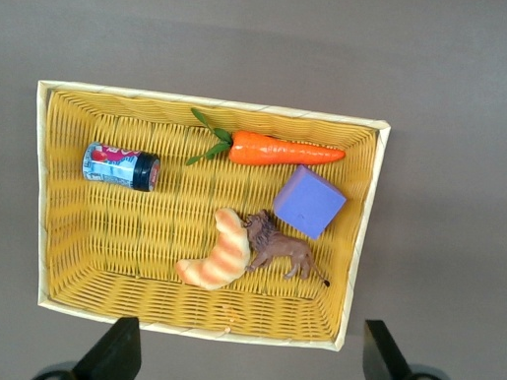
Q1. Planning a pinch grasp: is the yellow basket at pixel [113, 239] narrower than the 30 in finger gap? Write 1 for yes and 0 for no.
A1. 1

